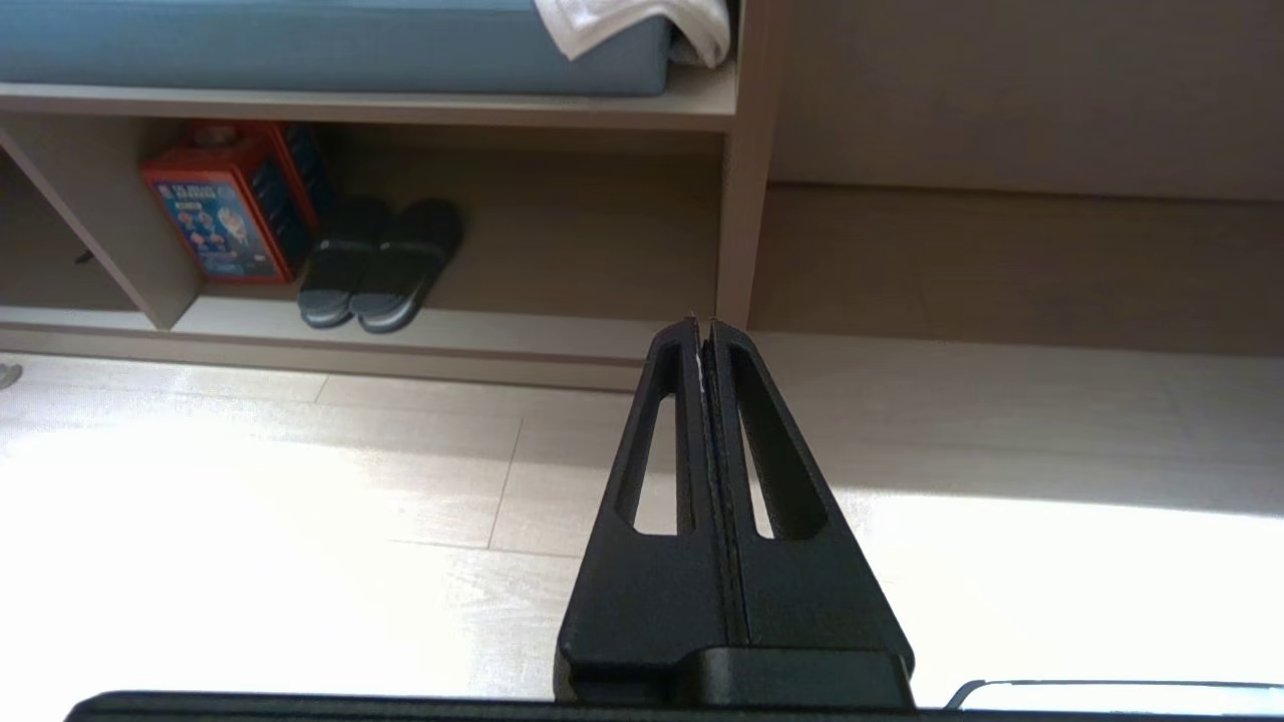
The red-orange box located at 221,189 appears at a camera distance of 86.9 cm.
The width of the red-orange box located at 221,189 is 16.3 cm.
